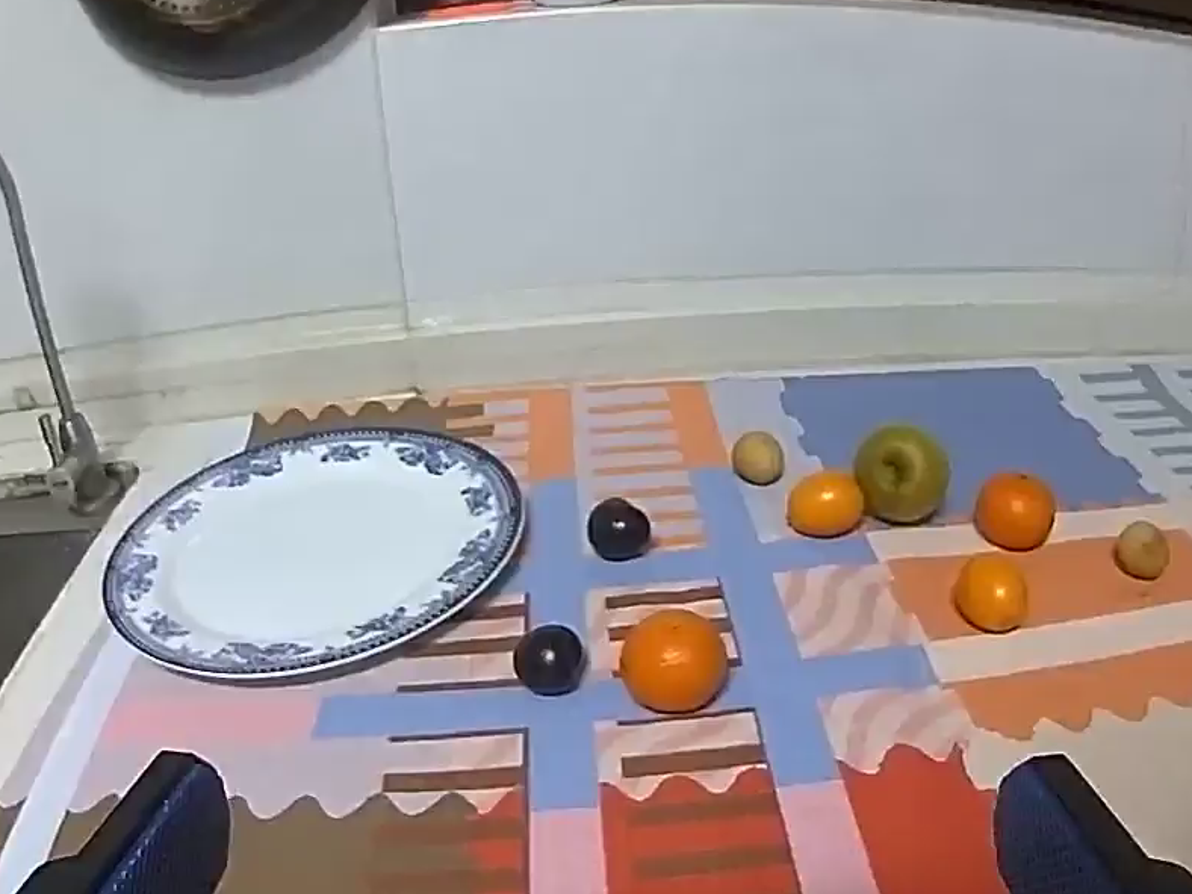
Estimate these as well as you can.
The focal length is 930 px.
xyz of the green apple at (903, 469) relative to the camera, in cm, axes x right, y down, z forward. 14.1, -1.3, 43.2
